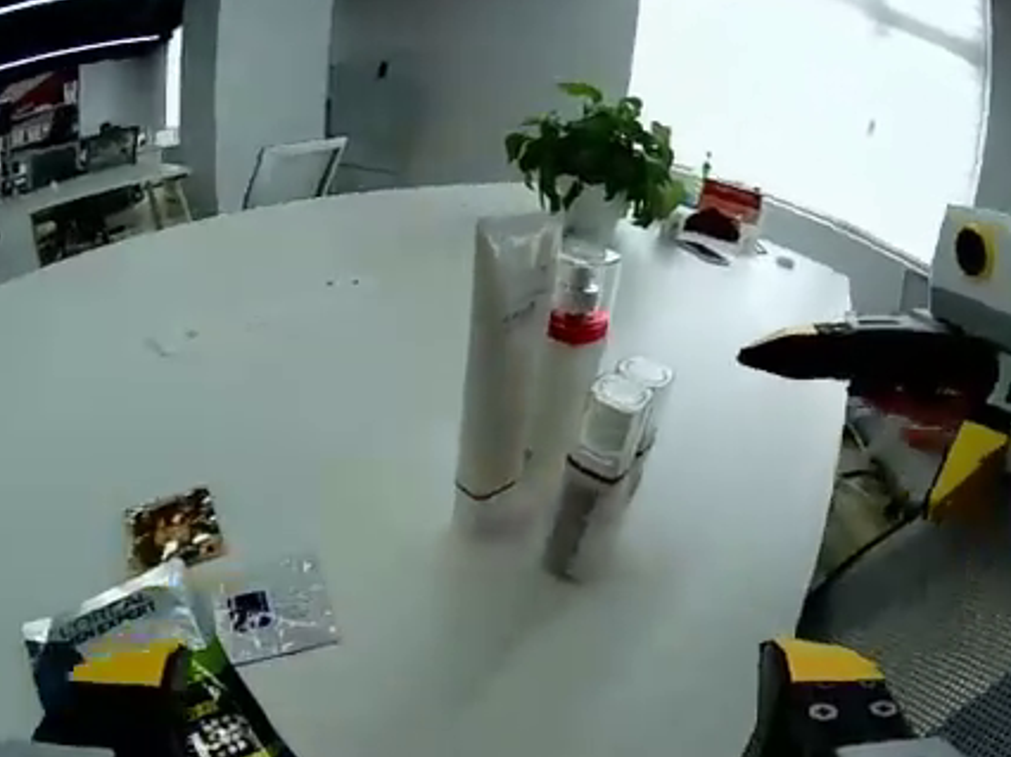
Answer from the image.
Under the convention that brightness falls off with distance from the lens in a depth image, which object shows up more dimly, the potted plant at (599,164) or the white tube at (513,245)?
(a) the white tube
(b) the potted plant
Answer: b
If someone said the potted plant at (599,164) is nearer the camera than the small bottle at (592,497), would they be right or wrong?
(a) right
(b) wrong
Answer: b
